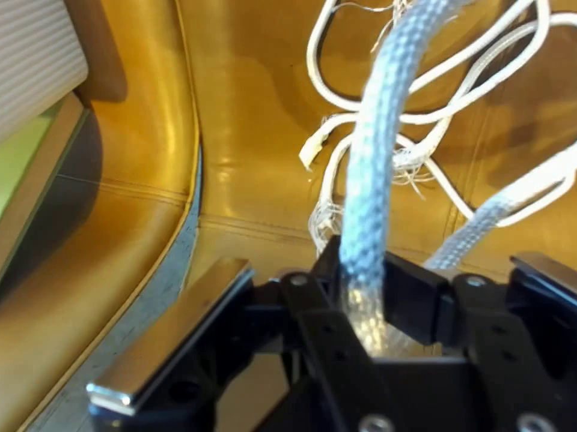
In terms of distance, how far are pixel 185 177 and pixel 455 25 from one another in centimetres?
23.5

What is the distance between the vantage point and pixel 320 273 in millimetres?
141

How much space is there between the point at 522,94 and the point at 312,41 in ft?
0.45

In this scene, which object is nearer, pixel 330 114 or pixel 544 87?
pixel 544 87

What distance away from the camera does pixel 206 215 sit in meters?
0.39

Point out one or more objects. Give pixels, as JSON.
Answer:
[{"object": "thin white rope", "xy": [433, 116]}]

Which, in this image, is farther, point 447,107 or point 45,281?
point 45,281

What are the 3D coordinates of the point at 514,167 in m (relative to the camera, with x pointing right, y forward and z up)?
(0.153, 0.305, 0.033)

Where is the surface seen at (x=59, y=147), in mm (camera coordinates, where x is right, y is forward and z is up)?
(-204, 385, 61)

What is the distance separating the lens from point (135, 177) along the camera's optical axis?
39.8 cm

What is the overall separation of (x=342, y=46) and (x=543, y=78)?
0.12 m

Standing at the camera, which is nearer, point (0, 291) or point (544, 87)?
point (544, 87)

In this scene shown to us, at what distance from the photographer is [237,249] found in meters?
0.38

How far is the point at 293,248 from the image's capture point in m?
0.37

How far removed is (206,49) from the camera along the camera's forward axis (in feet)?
1.06

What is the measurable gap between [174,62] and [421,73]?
18.2 cm

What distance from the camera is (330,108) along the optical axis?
32.1 centimetres

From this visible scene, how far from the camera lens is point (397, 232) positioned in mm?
361
